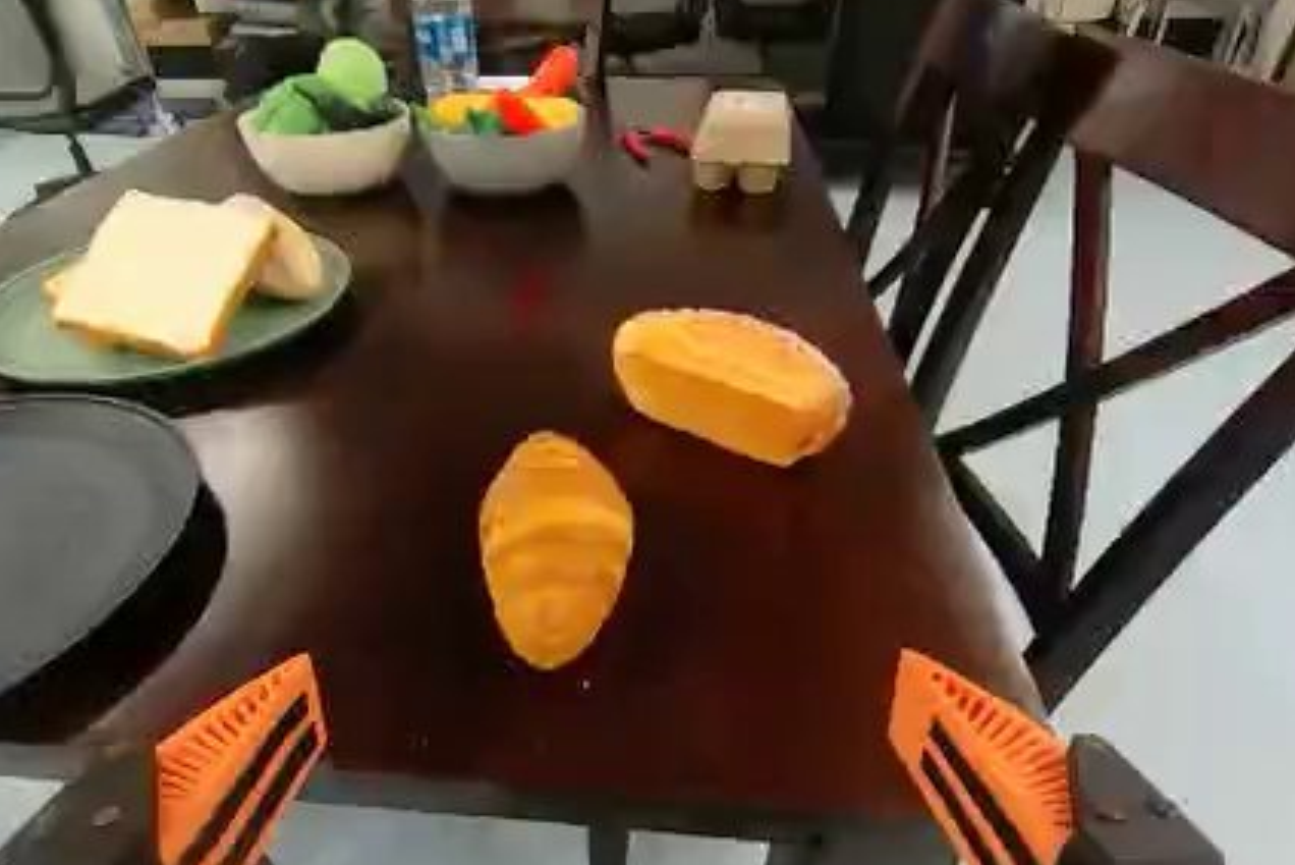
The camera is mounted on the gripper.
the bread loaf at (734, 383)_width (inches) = 2.7
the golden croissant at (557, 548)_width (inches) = 2.5
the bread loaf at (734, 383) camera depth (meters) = 0.373
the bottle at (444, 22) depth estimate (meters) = 0.719
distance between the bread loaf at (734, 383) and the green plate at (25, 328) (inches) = 19.4
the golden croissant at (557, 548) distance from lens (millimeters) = 294
